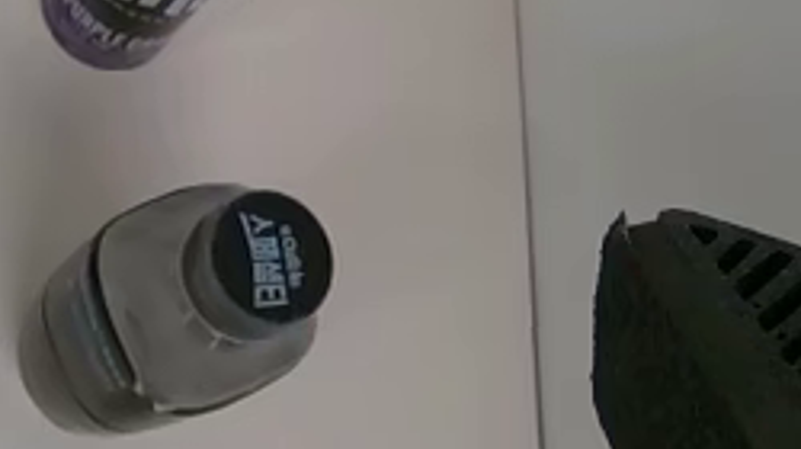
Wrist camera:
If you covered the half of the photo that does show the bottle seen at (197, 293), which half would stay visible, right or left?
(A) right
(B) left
(A) right

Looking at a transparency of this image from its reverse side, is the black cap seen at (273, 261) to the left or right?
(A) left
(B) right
(B) right

